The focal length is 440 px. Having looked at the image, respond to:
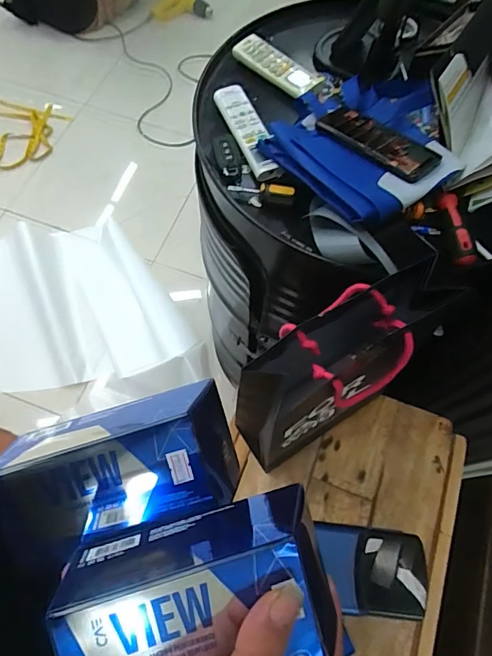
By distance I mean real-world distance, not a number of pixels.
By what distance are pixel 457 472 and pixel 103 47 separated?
231.6 cm

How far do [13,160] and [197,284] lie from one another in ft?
3.193

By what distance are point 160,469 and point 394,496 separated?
445 mm

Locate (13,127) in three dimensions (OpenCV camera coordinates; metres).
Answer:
(-0.989, -0.853, 1.879)

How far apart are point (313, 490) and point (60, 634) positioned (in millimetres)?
447

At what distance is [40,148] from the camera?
1.861 meters

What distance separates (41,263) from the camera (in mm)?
1670

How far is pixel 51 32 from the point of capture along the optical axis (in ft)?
6.975

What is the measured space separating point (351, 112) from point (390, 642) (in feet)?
2.271

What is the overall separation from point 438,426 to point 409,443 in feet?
0.174

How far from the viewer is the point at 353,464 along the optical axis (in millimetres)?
618

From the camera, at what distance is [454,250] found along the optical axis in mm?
569

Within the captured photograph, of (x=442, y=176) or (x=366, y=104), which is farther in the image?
(x=366, y=104)

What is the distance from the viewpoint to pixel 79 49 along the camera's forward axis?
2.081 m

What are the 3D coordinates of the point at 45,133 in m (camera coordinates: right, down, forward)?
(-0.852, -0.824, 1.877)

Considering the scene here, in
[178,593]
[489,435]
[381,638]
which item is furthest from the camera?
[489,435]

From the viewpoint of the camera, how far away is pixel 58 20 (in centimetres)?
211.1

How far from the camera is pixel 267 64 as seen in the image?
0.694 m

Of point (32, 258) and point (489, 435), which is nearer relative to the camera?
point (489, 435)

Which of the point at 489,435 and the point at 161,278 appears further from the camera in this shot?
the point at 161,278

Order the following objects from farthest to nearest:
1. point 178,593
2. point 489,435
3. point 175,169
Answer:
1. point 175,169
2. point 489,435
3. point 178,593

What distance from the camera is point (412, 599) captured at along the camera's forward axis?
505 mm

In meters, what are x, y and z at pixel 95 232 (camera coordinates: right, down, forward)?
(-0.560, -0.353, 1.641)
